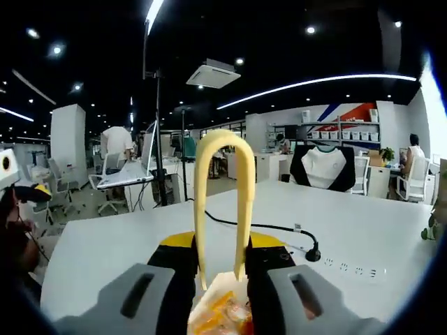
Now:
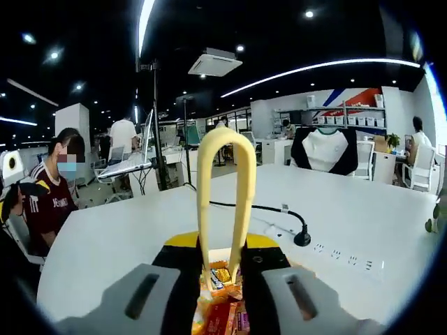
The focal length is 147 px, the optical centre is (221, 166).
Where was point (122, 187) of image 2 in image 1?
[115, 193]
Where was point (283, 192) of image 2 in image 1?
[277, 217]
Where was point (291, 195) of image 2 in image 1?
[286, 221]
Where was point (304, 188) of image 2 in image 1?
[299, 213]
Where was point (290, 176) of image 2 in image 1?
[285, 198]
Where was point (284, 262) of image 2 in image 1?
on the gripper
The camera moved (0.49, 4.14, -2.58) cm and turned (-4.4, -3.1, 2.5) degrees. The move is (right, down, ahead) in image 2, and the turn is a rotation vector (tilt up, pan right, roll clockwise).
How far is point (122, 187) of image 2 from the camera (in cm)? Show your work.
Same point in image 1: (115, 193)
Lens distortion: too large to triangulate
Depth: about 205.0 cm
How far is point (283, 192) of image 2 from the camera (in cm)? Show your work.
Same point in image 1: (277, 217)
Lens distortion: too large to triangulate
Depth: about 51.2 cm
